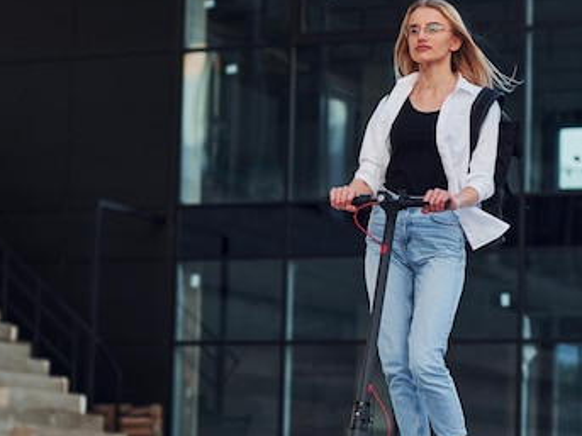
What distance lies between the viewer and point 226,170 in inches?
1678

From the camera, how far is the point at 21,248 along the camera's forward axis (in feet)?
144

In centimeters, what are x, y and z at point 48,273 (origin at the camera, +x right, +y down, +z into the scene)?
(-308, 71, 4359)

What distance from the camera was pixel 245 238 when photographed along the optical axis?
42.1 metres

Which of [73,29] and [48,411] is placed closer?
[48,411]

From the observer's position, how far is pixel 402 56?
1348cm

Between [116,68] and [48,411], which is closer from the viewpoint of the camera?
[48,411]

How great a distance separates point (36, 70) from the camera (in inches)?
1764

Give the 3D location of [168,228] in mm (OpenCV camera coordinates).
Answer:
(-1526, 127, 42833)

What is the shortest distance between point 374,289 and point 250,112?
1180 inches

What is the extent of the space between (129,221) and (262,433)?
338 cm

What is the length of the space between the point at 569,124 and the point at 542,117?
1.32ft

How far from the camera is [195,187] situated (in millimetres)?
42830

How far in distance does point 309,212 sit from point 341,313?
4.31ft

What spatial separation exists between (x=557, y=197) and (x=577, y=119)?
3.05ft

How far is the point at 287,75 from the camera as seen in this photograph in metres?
42.1

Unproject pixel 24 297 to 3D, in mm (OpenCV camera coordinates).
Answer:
(-3388, 1014, 43622)

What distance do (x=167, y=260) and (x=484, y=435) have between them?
5399 mm

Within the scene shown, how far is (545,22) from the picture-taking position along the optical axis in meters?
39.6

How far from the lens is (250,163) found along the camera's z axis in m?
42.4
